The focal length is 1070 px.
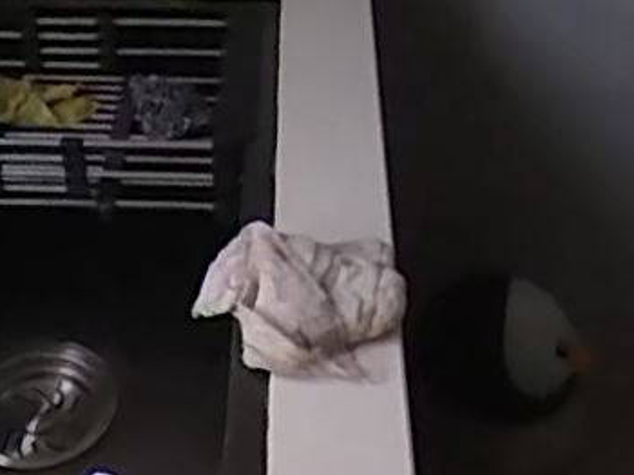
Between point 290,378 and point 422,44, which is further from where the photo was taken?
point 422,44

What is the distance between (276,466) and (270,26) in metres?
0.551

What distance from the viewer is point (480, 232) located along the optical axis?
5.841 ft

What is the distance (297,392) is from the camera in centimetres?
68.9

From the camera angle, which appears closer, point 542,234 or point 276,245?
point 276,245

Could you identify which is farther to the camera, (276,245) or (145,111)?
(145,111)

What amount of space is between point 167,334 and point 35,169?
20.1 cm

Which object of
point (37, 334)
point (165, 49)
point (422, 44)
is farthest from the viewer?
point (422, 44)

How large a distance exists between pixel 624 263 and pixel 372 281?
4.031ft

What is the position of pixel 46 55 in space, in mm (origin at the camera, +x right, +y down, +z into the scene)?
(-275, -185, 1073)

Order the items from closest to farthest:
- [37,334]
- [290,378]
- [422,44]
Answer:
[290,378]
[37,334]
[422,44]

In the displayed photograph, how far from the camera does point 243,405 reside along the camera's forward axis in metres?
0.674

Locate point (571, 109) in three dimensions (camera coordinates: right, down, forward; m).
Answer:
(0.375, -0.189, 1.638)

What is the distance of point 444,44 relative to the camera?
4.969 ft

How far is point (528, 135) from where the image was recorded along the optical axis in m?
1.662

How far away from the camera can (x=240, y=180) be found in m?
0.932

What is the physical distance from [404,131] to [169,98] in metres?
0.686

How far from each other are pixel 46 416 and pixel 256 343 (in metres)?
0.369

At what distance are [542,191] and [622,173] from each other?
0.415 ft

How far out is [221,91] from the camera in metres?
1.062

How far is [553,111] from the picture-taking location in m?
1.633

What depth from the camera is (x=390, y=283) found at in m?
0.722

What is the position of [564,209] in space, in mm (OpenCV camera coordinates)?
(396, -45, 1776)
